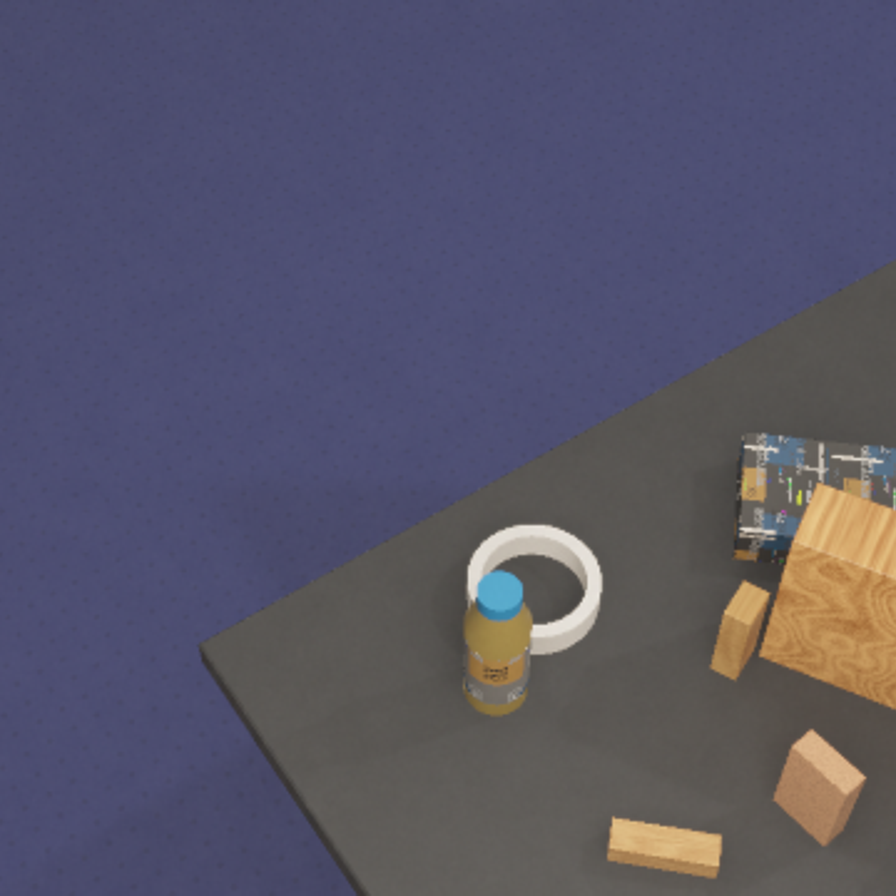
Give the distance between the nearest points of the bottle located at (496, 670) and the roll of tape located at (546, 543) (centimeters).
0.9
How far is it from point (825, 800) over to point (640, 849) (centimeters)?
12.0
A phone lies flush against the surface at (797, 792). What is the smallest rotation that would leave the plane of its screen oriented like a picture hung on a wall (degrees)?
0
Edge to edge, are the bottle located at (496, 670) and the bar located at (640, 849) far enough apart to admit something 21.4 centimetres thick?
no
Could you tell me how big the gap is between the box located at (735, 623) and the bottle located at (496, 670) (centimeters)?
12.9
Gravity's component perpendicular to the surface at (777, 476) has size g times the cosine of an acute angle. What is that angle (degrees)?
0
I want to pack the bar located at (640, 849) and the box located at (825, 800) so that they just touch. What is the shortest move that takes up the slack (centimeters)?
5.2
